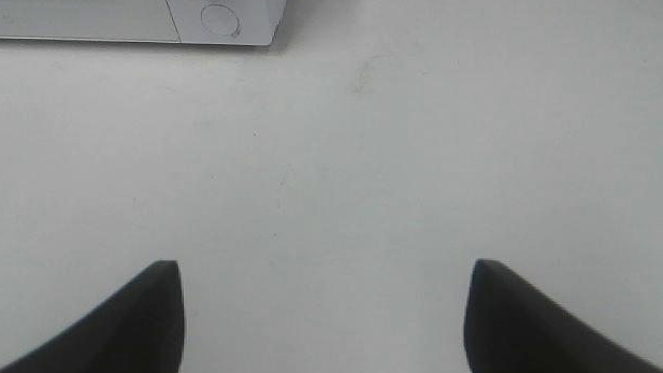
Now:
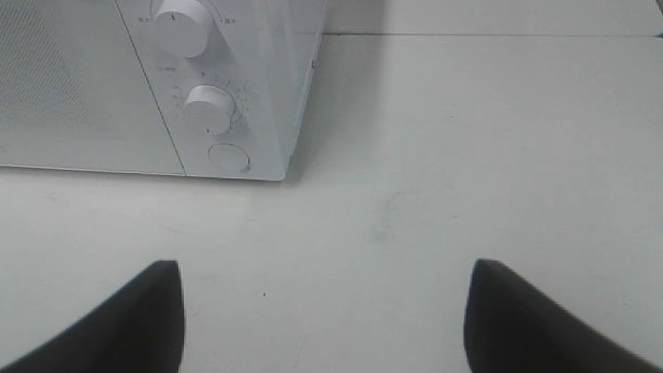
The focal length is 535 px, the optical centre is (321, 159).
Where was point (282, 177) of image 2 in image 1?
[269, 41]
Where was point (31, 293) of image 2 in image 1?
[42, 139]
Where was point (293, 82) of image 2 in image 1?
out of view
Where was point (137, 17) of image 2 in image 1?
out of view
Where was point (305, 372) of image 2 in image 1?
[291, 188]
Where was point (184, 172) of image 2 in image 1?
[178, 40]
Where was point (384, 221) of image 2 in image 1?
[362, 78]
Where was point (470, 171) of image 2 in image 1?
[441, 37]
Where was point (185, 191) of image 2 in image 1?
[179, 59]
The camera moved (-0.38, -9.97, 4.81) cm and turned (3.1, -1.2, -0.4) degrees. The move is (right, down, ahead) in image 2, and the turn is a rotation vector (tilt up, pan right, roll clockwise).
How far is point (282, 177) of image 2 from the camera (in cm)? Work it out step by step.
Match in image 1: (269, 41)
Lens distortion: small
With the camera's turn undone = (269, 41) rotated by (-3.1, 1.2, 0.4) degrees = (281, 71)
Disparity in y = 71 − 177 = -106 px
Pixels from centre = 71 − 159 = -88 px
Depth = (focal length × move down − pixels from centre × move ahead) / disparity = (535 × (-9.97) − (-88) × 4.81) / (-106) = (-5333.95 − (-423.28)) / (-106) = -4910.67 / (-106) = 46.3 cm
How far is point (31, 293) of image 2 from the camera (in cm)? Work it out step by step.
Match in image 1: (42, 139)
Lens distortion: small
With the camera's turn undone = (42, 139) rotated by (-3.1, 1.2, 0.4) degrees = (56, 166)
Disparity in y = 166 − 293 = -127 px
Pixels from centre = 166 − 159 = 7 px
Depth = (focal length × move down − pixels from centre × move ahead) / disparity = (535 × (-9.97) − 7 × 4.81) / (-127) = (-5333.95 − 33.67) / (-127) = -5367.62 / (-127) = 42.3 cm
